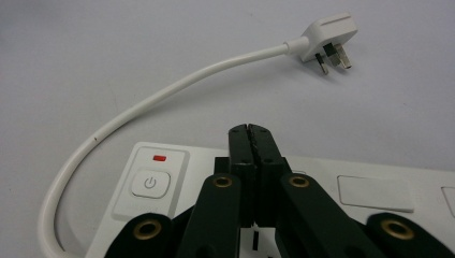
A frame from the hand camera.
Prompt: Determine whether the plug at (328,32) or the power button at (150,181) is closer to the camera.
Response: the power button

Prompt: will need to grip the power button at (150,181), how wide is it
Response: 1.7cm

